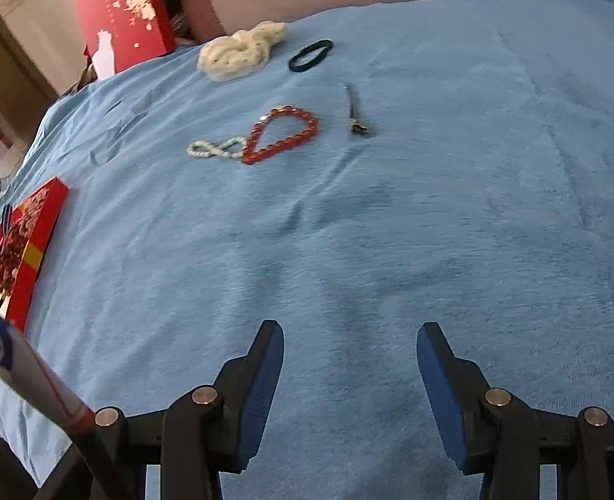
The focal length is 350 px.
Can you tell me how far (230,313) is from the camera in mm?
211

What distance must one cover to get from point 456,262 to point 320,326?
82mm

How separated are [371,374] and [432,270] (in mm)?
65

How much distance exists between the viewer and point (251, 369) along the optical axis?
92 mm

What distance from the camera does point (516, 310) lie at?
0.482 ft

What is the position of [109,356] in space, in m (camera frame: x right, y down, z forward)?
(-0.156, 0.083, 0.229)

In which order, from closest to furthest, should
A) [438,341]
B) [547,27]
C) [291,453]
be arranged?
[438,341] → [291,453] → [547,27]

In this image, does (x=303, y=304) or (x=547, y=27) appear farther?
(x=547, y=27)

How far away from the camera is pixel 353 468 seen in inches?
5.47

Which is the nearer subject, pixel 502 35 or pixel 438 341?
pixel 438 341

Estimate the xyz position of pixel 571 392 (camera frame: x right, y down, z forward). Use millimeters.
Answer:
(120, 69, 114)

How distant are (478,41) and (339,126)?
7.00 inches

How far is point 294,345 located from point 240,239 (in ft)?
0.300

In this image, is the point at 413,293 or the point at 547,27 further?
the point at 547,27

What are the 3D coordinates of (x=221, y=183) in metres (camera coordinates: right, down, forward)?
(-0.073, -0.056, 0.283)

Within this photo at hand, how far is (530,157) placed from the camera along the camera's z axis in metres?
0.184

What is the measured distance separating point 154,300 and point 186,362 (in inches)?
2.55

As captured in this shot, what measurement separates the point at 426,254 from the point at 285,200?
108 mm

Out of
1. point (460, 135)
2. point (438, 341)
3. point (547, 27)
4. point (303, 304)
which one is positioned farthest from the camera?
point (547, 27)

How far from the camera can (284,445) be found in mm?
156

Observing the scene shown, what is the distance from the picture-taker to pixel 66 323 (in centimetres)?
27.1

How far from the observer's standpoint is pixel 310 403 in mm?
164

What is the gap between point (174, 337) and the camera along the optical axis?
21.7 cm
